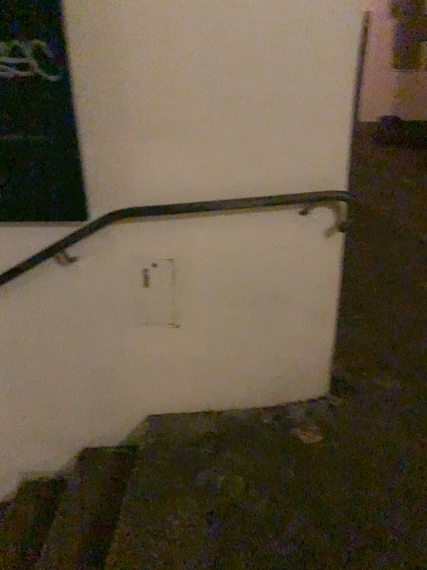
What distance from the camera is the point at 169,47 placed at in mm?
1392

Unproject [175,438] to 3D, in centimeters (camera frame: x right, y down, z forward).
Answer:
(-14, 61, 182)

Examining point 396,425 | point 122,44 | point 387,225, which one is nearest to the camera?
point 122,44

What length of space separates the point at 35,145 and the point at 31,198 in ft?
0.57

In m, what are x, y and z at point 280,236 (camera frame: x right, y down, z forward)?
(0.24, -0.15, 1.67)

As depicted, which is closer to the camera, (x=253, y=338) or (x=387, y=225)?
(x=253, y=338)

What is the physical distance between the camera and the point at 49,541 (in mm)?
1668

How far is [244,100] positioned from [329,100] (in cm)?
27

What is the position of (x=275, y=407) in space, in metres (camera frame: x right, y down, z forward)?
(0.26, 0.53, 1.94)

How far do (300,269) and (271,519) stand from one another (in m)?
0.83

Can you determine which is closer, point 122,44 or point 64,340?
point 122,44

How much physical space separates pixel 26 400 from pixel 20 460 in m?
0.35

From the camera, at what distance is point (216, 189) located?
159cm

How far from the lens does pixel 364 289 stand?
9.27ft

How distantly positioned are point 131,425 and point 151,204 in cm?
95

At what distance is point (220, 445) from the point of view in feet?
5.80

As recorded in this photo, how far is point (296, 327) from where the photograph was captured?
1825mm

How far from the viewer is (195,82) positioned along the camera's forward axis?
4.71 ft

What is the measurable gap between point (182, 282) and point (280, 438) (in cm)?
69

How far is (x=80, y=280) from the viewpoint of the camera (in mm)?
1708

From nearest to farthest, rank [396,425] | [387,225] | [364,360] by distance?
1. [396,425]
2. [364,360]
3. [387,225]

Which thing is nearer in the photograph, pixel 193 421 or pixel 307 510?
pixel 307 510

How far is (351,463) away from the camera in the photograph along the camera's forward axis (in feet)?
5.37
